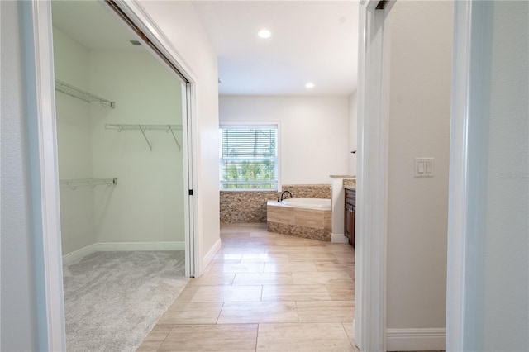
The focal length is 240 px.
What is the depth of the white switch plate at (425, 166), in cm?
144.0
